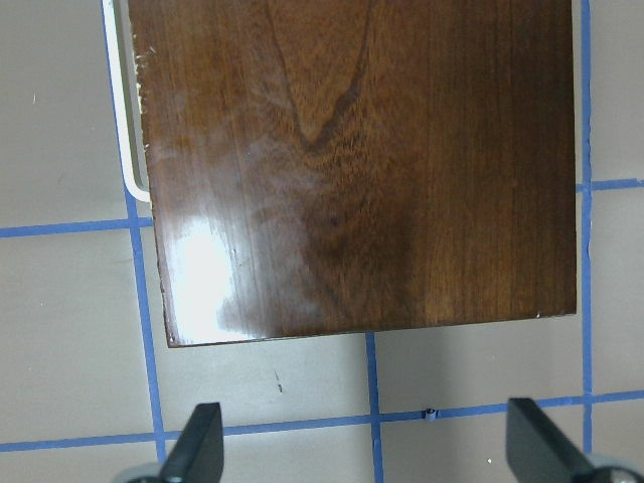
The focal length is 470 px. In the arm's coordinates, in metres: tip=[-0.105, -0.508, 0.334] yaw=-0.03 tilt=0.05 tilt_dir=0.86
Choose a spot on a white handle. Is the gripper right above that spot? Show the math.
White handle: at (122, 103)
Going straight down, the gripper lands at: (340, 320)
Gap right in the image ≈ -0.145 m
Gap up in the image ≈ 0.145 m
Image right, in the arm's axes = (cos(yaw), sin(yaw)) = (cos(-0.03), sin(-0.03)) = (1.000, -0.030)
Image up, in the arm's axes = (-sin(yaw), cos(yaw)) = (0.030, 1.000)
Move = gap right * image right + gap up * image up = -0.145 * (1.000, -0.030) + 0.145 * (0.030, 1.000) = (-0.141, 0.149) m
New position = tip + move = (-0.105, -0.508) + (-0.141, 0.149) = (-0.246, -0.359) m
Distance to move = sqrt((-0.141)^2 + 0.149^2) = 0.205 m
Lined up (within 0.02 m)? 0.205 >= 0.02, so no
